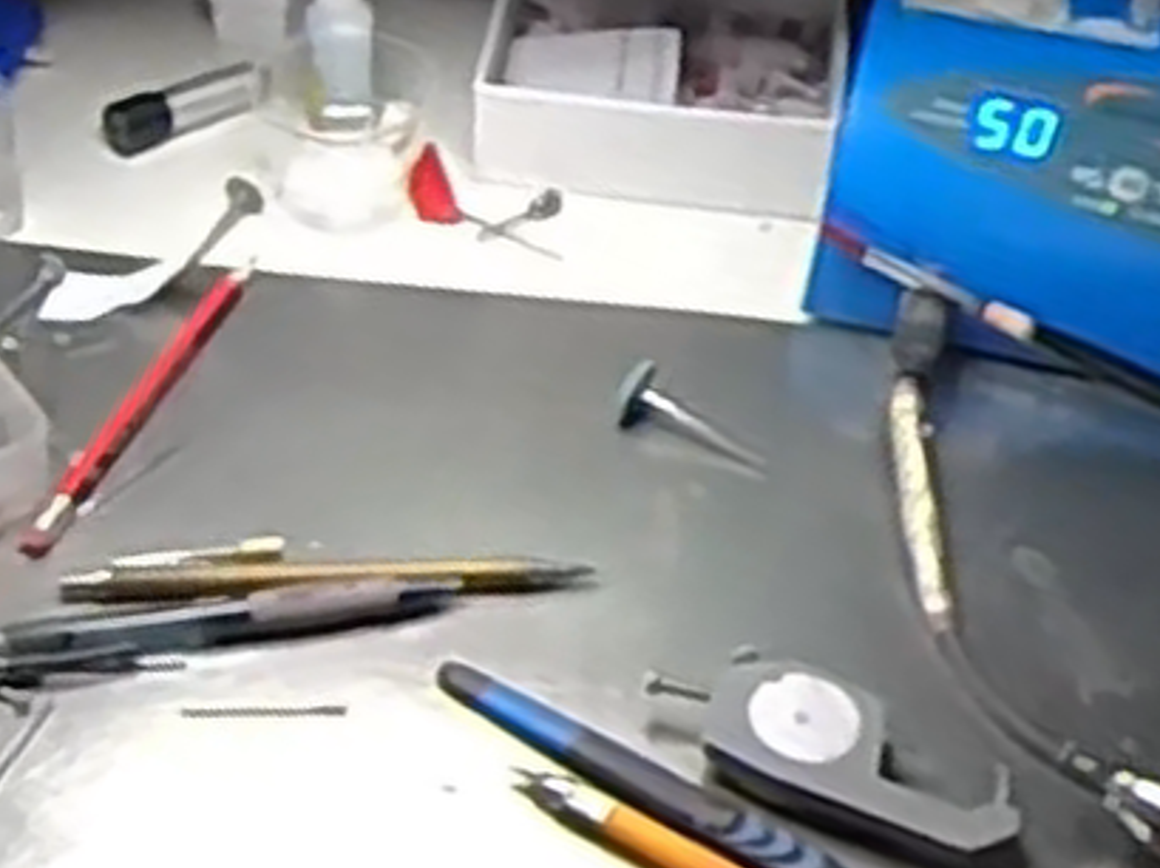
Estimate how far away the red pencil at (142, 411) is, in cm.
63.4
